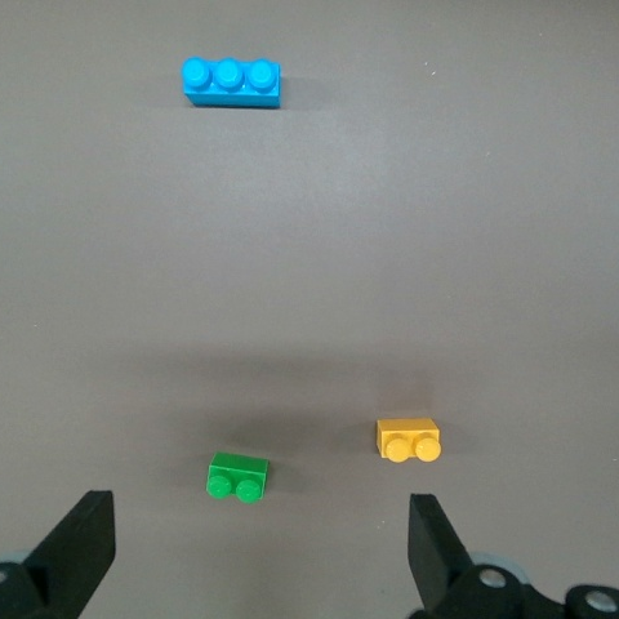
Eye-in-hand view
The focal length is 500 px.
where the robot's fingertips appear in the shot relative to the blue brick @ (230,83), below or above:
below
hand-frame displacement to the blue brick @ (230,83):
left by 2.1 inches, then up by 10.1 inches, then forward by 13.3 inches
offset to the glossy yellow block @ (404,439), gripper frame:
right by 5.0 inches, then down by 4.0 inches, then forward by 14.2 inches
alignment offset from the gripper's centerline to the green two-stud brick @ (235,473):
left by 2.2 inches, then down by 5.6 inches
